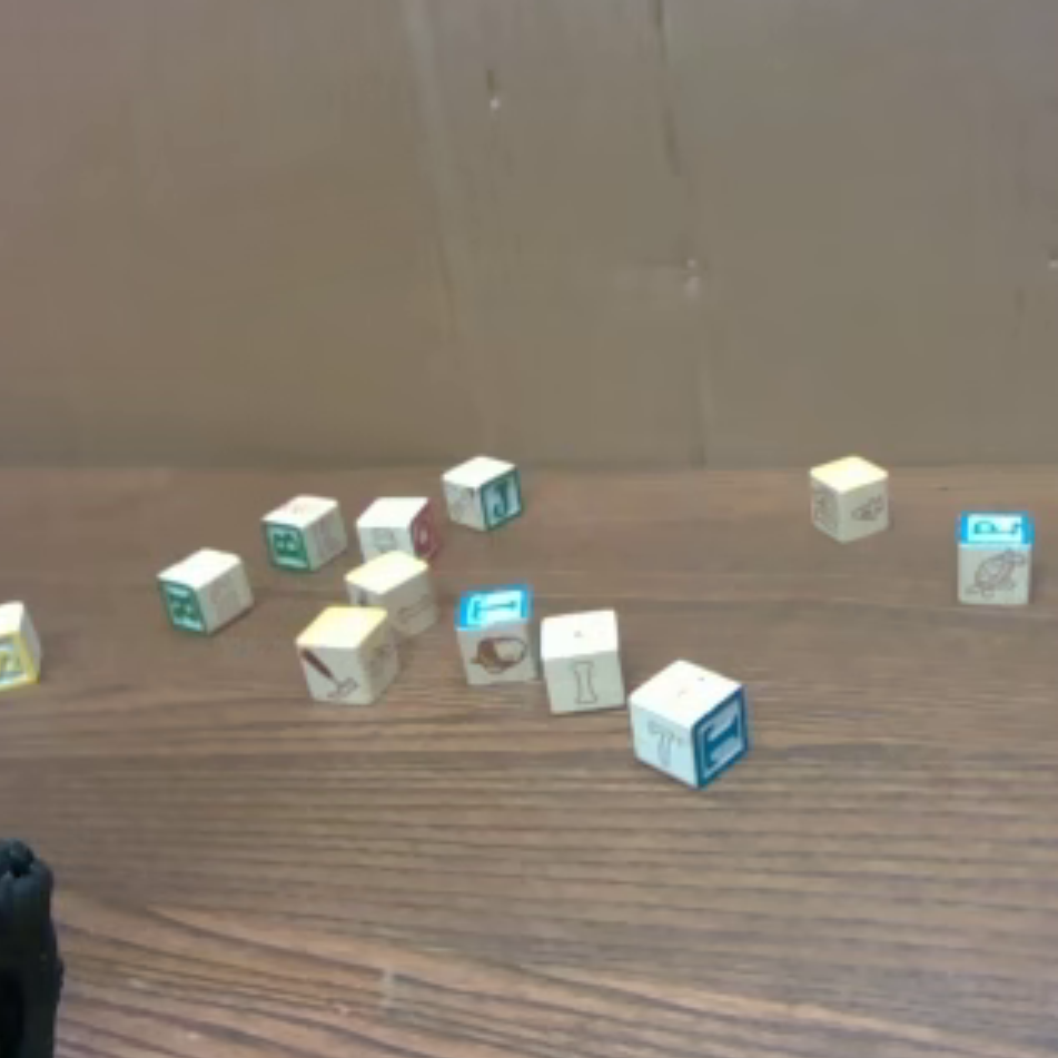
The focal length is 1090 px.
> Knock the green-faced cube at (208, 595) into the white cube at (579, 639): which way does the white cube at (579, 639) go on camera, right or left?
Right
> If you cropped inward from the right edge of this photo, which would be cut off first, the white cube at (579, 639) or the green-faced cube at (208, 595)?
The white cube
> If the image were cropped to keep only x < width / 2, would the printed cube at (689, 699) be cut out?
Yes
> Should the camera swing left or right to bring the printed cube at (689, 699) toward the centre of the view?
Right
